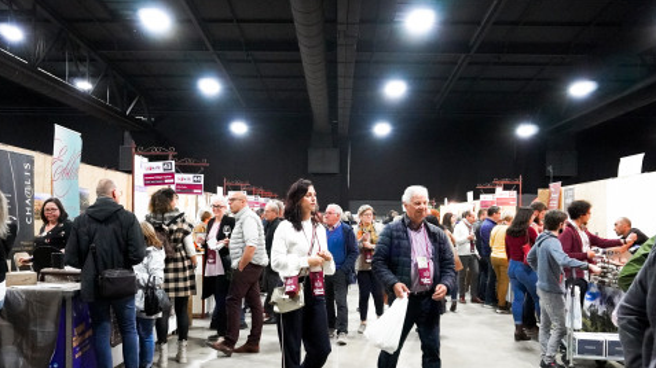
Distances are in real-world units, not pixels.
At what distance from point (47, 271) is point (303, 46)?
232 inches

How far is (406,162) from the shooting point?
19287mm

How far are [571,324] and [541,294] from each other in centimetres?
36

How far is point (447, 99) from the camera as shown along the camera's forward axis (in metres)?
17.0

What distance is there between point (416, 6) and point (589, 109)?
7527 mm

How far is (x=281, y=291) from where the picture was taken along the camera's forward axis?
12.0 feet

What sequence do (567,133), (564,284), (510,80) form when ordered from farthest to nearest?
(567,133), (510,80), (564,284)

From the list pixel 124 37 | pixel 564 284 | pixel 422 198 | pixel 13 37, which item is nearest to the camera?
pixel 422 198

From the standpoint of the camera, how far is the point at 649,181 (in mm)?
8175

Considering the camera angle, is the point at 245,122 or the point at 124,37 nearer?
the point at 124,37

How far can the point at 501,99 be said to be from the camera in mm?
16901

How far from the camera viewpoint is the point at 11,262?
5.96 metres

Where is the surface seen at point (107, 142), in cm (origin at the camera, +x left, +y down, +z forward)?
(720, -137, 1761)

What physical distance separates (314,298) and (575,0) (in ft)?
26.4

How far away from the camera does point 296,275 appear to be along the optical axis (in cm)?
369

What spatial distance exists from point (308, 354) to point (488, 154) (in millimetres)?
16069

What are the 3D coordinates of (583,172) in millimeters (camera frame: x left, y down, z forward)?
(-8396, -387, 18249)

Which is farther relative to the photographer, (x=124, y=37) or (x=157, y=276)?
(x=124, y=37)

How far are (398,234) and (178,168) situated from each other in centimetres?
1572

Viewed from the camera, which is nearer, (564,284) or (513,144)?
(564,284)

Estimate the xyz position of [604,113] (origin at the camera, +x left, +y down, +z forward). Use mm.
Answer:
(-7147, -1836, 14377)

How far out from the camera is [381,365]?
4.31m

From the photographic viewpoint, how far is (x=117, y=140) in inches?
695
